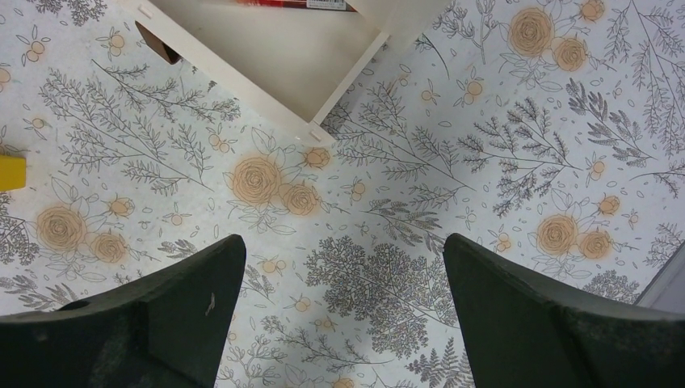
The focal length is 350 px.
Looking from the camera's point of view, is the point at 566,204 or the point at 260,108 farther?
the point at 566,204

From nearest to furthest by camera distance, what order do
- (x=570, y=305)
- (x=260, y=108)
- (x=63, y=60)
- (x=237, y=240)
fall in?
(x=570, y=305), (x=237, y=240), (x=260, y=108), (x=63, y=60)

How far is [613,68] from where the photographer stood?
302mm

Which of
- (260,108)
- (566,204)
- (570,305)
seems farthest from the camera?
(566,204)

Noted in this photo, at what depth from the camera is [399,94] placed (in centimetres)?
29.5

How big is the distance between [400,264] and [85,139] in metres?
0.289

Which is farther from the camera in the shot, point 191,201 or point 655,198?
point 655,198

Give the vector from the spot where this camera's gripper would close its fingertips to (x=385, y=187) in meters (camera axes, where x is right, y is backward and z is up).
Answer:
(0.036, -0.158, 0.027)

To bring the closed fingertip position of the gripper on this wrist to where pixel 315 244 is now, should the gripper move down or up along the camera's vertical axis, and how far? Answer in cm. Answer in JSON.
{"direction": "down", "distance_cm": 2.3}

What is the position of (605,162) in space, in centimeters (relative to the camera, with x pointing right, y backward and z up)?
(23.7, -31.6, 3.3)

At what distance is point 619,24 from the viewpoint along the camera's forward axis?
29.7cm

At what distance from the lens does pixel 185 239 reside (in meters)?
0.304

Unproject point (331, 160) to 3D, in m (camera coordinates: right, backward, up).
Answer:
(-0.012, -0.301, 0.032)

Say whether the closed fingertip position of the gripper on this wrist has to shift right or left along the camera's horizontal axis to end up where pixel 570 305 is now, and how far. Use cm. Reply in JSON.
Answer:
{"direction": "right", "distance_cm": 4.7}

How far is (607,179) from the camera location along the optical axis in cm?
31.9

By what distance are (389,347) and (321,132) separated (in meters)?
0.223

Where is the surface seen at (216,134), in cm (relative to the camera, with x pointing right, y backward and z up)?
(-10.9, -29.2, 5.3)

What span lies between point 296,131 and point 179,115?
0.418ft

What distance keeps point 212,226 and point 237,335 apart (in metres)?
0.104

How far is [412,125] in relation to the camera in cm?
30.0

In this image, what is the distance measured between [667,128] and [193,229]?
435 mm

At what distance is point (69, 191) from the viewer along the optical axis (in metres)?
0.292

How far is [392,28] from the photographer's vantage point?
8.39 inches

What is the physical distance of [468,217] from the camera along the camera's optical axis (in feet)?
1.039

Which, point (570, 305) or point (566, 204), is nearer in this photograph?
point (570, 305)

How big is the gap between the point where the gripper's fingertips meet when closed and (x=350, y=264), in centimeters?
17.3

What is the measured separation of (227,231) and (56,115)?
166 millimetres
